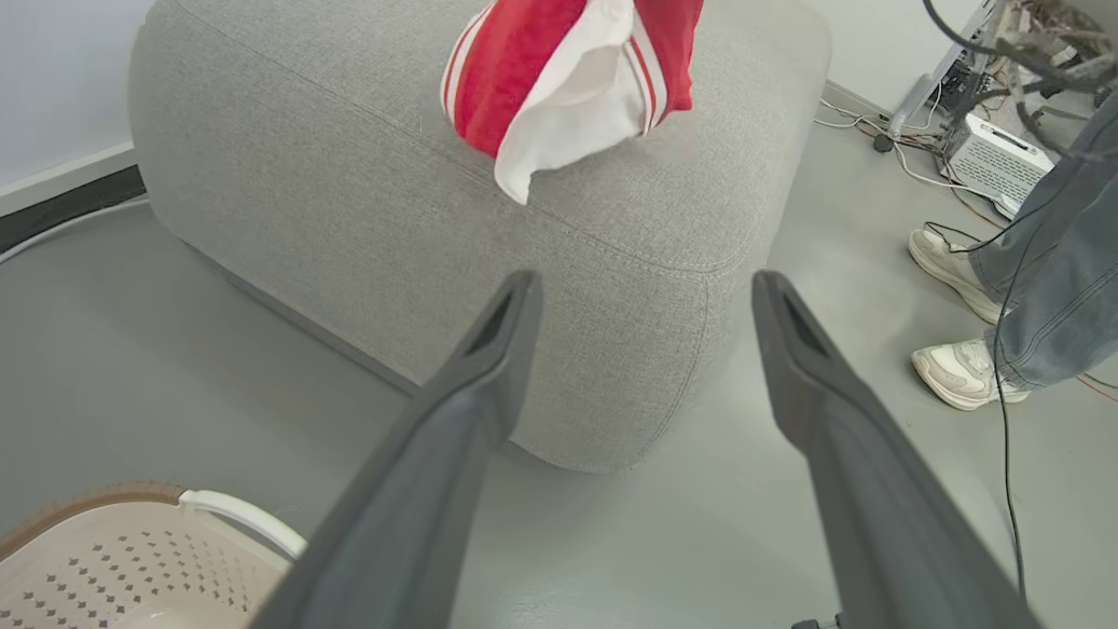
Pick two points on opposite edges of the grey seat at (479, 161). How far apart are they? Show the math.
Real span ≈ 49.0 cm
Endpoints: (134, 49), (766, 254)
Span in pixels = sqrt((766 - 134)^2 + (254 - 49)^2) = 664 px
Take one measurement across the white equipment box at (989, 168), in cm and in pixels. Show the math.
Real span ≈ 15.2 cm
Endpoints: (976, 189), (1012, 135)
Span in pixels = sqrt((1012 - 976)^2 + (189 - 135)^2) = 65 px
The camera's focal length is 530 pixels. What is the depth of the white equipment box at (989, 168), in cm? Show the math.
Depth = focal length * real span / span in pixels = 530 * 15.2 / 65 = 123.9 cm
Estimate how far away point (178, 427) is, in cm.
41.6
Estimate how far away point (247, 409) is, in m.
0.45
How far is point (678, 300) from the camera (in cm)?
33.1
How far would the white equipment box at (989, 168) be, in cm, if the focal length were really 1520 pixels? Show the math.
Depth = focal length * real span / span in pixels = 1520 * 15.2 / 65 = 355.4 cm
